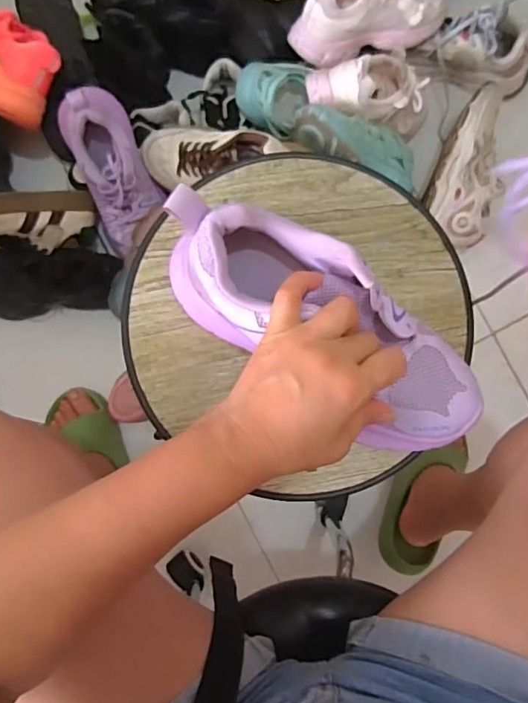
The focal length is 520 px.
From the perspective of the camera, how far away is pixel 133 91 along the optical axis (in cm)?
82.6

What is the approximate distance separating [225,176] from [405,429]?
0.249m

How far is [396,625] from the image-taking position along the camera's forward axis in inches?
17.21

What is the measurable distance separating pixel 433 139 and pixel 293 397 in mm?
734

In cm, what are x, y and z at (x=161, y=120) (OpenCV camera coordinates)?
(-14.9, -33.7, 81.0)

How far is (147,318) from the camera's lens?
42.3 centimetres

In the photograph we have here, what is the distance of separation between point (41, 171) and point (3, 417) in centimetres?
61.1

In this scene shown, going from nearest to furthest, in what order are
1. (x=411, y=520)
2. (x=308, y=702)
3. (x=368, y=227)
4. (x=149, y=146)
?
1. (x=308, y=702)
2. (x=368, y=227)
3. (x=411, y=520)
4. (x=149, y=146)

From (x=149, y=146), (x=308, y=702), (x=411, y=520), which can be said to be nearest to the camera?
(x=308, y=702)

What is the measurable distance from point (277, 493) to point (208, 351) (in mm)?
125

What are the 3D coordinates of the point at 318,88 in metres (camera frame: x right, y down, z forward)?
(0.077, -0.351, 0.731)

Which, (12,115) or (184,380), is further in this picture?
(12,115)

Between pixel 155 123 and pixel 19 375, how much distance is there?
43.9cm

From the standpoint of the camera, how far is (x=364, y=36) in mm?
788

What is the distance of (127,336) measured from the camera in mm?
420

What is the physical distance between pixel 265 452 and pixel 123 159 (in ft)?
1.835

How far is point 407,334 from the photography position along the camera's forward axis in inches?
13.92

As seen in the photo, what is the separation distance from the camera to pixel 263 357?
330 mm

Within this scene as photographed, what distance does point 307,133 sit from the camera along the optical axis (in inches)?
28.48

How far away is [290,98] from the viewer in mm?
790

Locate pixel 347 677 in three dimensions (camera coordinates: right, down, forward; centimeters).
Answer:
(6.5, 25.3, 38.4)
